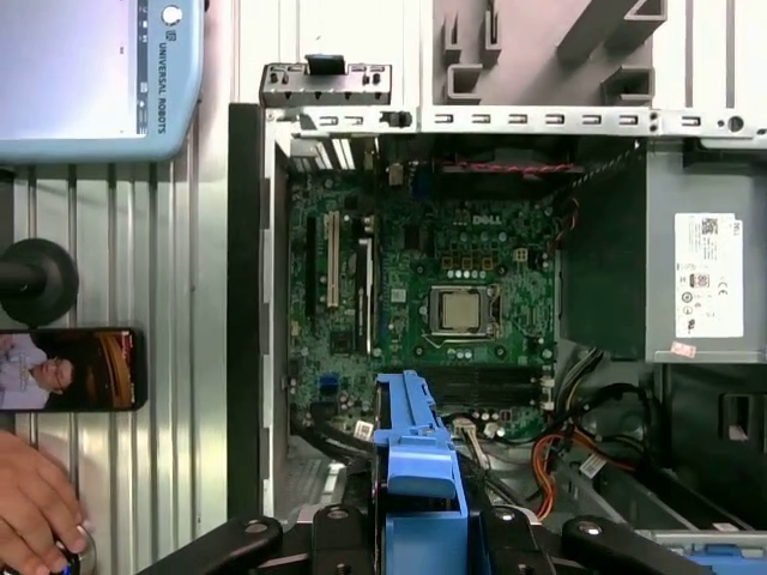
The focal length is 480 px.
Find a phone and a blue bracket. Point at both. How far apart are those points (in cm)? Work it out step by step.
Phone: at (56, 370), depth ≈ 44.2 cm
Blue bracket: at (427, 542), depth ≈ 11.7 cm
Gap in the image plane ≈ 31.9 cm
Depth gap = 44.2 - 11.7 = 32.5 cm
Distance = √(gap in the image plane² + depth gap²) = √(31.9² + 32.5²) = 45.5 cm
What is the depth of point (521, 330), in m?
0.43
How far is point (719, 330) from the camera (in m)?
0.29
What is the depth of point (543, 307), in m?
0.43
